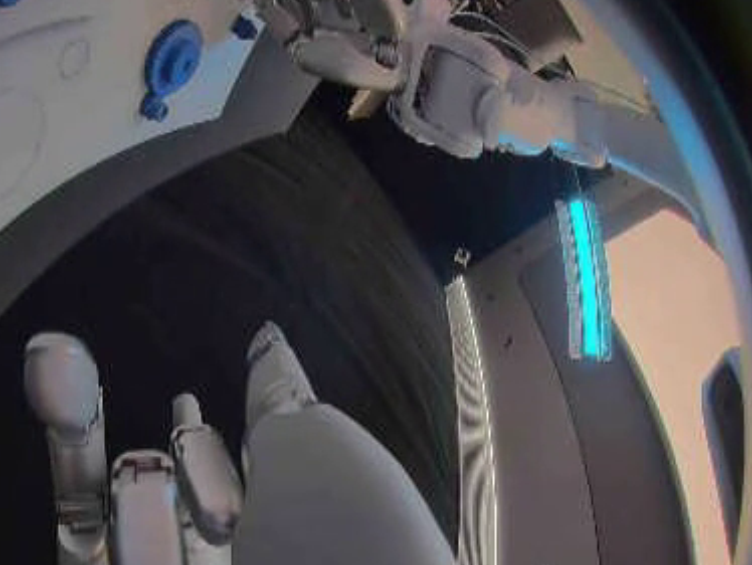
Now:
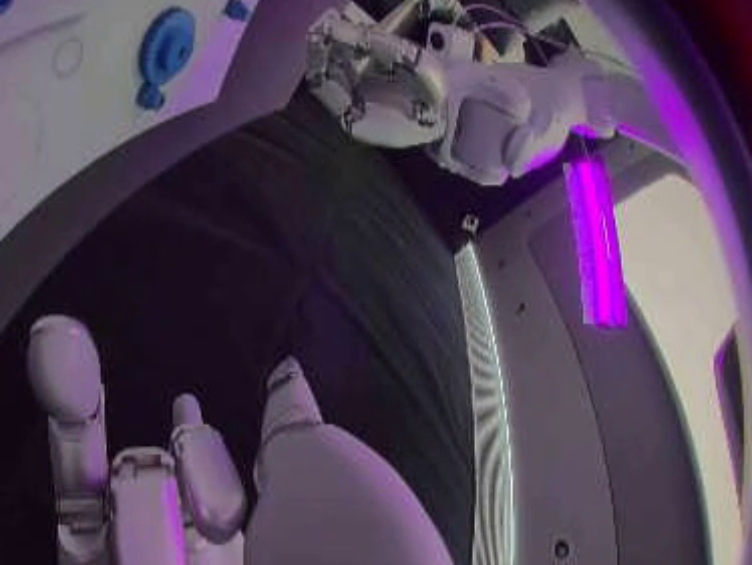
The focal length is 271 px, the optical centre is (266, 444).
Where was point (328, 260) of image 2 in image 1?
[321, 285]
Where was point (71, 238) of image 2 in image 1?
[67, 239]
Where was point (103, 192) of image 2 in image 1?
[102, 196]
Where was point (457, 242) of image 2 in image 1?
[448, 275]
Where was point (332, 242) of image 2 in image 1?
[326, 268]
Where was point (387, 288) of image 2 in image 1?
[378, 316]
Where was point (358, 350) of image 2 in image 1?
[347, 376]
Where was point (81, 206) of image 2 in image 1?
[79, 208]
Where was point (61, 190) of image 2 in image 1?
[61, 189]
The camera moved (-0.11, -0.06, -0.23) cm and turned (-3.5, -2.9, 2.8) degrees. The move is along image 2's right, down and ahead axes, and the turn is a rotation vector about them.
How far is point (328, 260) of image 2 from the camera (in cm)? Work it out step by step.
Match in image 1: (321, 285)
Lens distortion: too large to triangulate
Depth ≈ 99.2 cm
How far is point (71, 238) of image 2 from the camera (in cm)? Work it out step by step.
Match in image 1: (67, 239)
Lens distortion: too large to triangulate
Depth ≈ 20.1 cm
